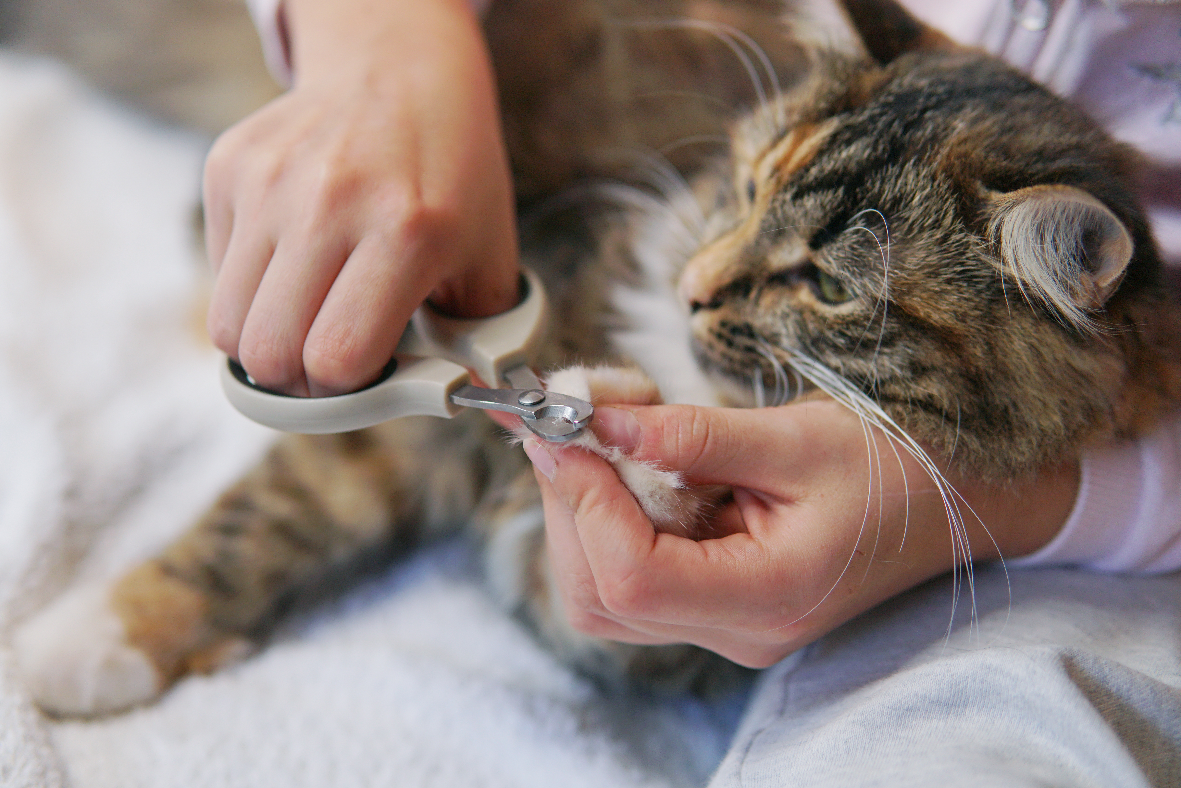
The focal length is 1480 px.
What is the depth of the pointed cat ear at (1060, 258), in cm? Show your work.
Edge pixels: (1076, 188), (1077, 328)
Real size: about 4.1 cm
Size in pixels = sqrt((1077 - 1076)^2 + (328 - 188)^2) = 140 px
Distance = focal length * real size / size in pixels = 1480 * 4.1 / 140 = 43.3 cm
